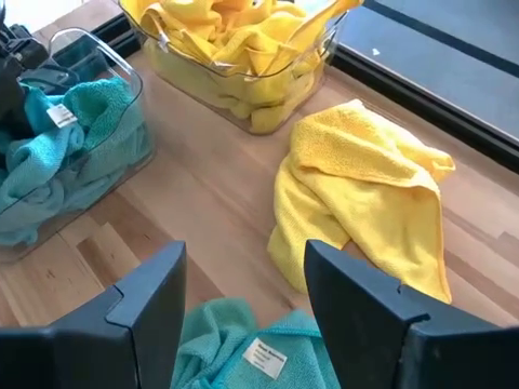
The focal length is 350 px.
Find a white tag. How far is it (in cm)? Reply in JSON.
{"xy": [262, 356], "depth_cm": 29.7}
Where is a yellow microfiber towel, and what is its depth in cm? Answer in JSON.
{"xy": [360, 173], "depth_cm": 37.1}
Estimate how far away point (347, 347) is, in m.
0.08
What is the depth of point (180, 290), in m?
0.09
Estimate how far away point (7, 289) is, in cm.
37.7
